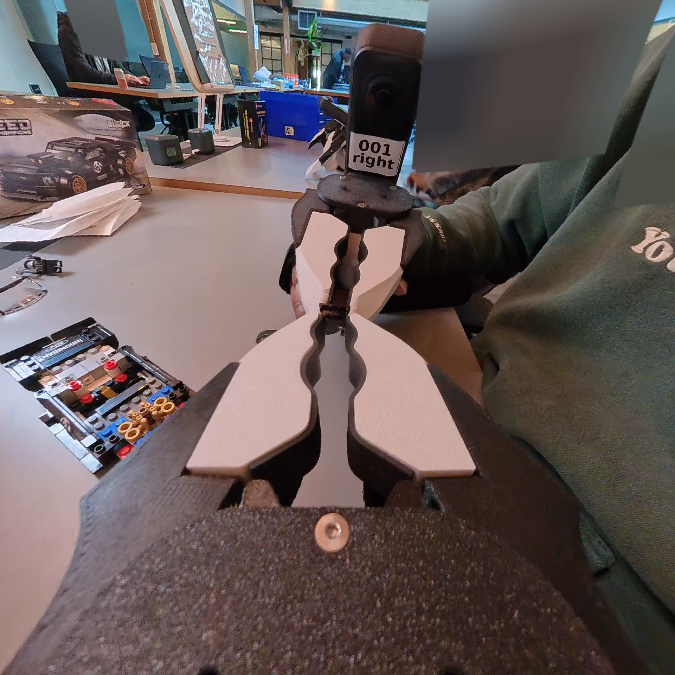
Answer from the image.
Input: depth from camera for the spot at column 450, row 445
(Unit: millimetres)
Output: Looks like 69 millimetres.
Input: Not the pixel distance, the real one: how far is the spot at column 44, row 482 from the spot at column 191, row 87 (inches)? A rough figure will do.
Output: About 176 inches.
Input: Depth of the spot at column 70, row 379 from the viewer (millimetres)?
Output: The spot at column 70, row 379 sits about 206 millimetres away.
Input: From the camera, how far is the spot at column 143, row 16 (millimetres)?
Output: It's roughly 3754 millimetres from the lens.
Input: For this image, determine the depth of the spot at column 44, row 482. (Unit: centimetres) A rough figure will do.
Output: I'd say 18 centimetres.
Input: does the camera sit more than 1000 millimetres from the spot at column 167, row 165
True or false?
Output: False.
